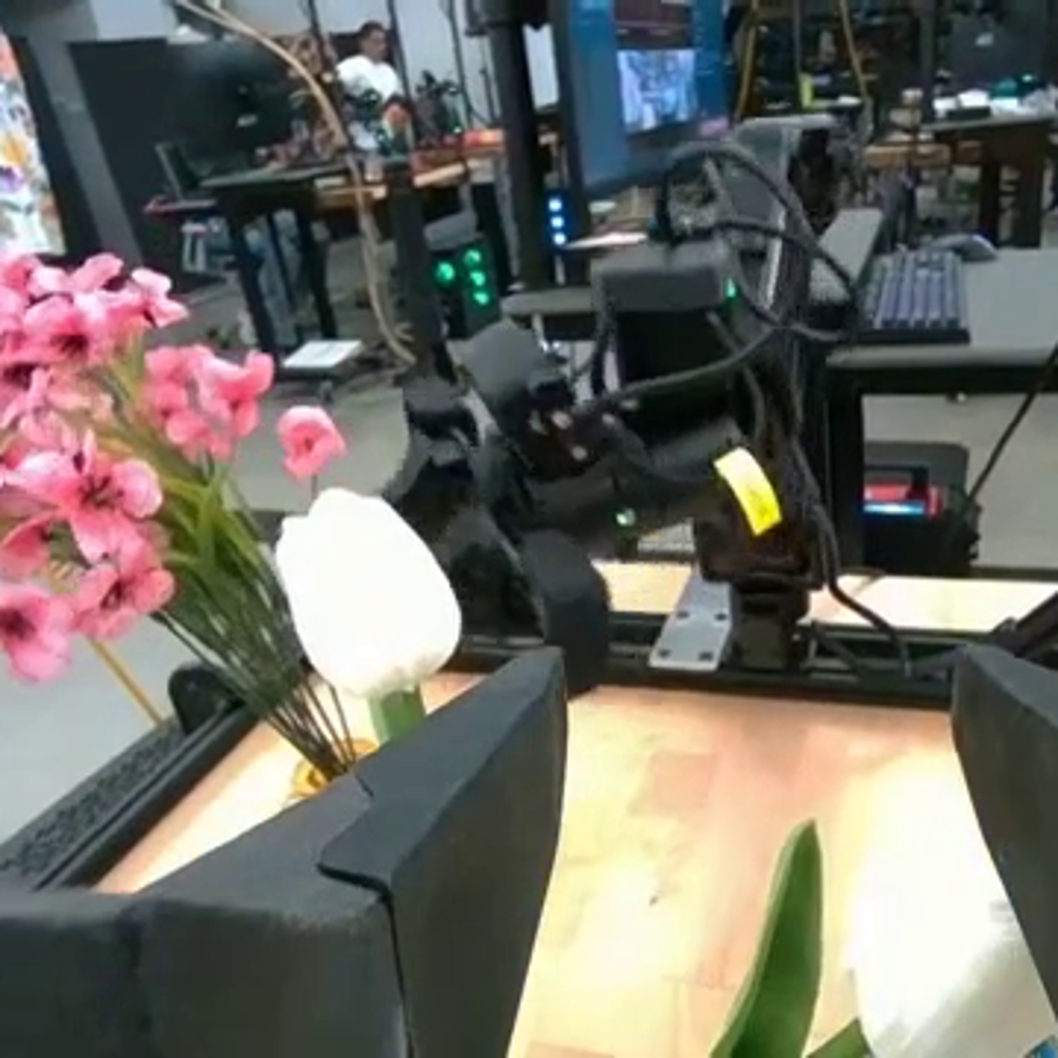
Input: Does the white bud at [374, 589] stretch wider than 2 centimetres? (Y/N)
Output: Y
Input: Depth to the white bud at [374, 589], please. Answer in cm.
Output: 21.2
